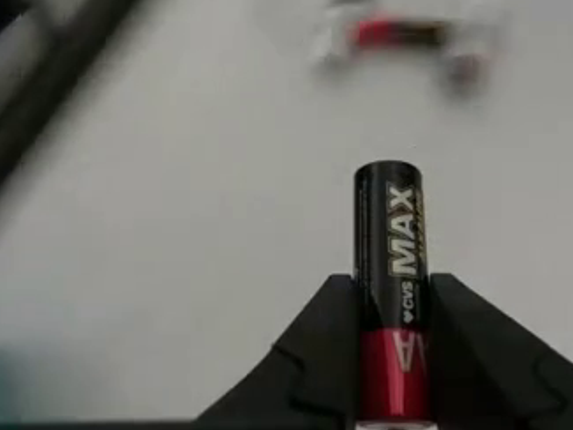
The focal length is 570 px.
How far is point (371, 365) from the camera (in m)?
0.089
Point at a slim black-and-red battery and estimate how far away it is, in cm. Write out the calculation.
Pixel: (392, 275)
Opposite edges: (360, 297), (427, 296)
Span in pixels = √((427 − 360)² + (297 − 296)²) = 67 px
Actual span ≈ 1.1 cm
Depth = focal length × actual span ÷ span in pixels = 570 × 1.1 ÷ 67 = 9.4 cm
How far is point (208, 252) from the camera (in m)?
0.268
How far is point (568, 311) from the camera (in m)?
0.226
